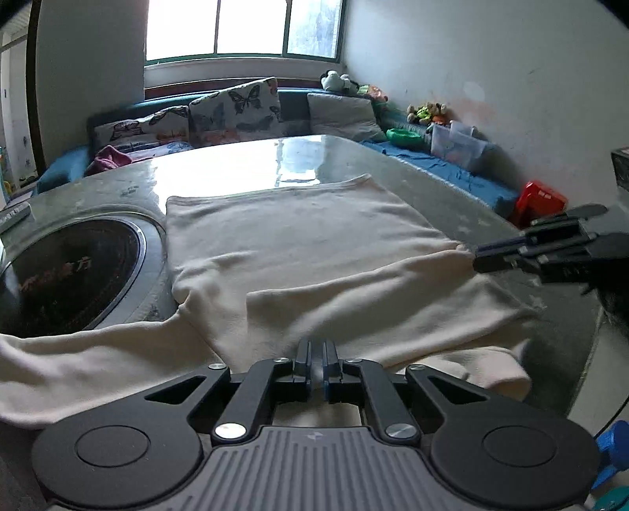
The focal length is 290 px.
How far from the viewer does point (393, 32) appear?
1.831 metres

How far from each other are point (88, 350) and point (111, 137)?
1.682 m

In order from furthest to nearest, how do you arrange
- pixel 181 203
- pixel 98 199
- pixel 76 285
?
pixel 98 199, pixel 181 203, pixel 76 285

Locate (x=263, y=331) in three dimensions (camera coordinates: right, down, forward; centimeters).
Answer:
(-3.0, 3.3, 16.6)

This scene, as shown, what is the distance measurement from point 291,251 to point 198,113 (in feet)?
5.561

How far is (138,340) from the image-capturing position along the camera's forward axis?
0.158 metres

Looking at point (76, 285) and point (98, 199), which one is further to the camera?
point (98, 199)

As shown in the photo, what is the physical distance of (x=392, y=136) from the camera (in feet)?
6.196

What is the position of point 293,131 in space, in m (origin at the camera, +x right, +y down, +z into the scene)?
(-0.161, -1.039, 1.923)

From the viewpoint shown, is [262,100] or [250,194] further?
[262,100]

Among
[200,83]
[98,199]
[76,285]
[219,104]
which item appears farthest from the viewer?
[200,83]

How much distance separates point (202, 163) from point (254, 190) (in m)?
0.181

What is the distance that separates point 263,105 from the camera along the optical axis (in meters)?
1.647

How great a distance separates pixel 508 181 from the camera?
161.9cm

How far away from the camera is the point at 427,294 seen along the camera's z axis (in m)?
0.215

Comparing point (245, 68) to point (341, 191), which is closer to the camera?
point (341, 191)

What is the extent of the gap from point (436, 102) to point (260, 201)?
2241 mm

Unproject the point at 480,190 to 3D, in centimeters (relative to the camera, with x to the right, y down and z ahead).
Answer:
(93.5, -48.2, 140.8)

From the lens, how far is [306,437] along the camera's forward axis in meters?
0.058

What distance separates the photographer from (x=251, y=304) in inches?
7.10

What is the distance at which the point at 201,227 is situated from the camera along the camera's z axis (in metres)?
0.275

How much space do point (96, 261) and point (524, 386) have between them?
1.233 feet
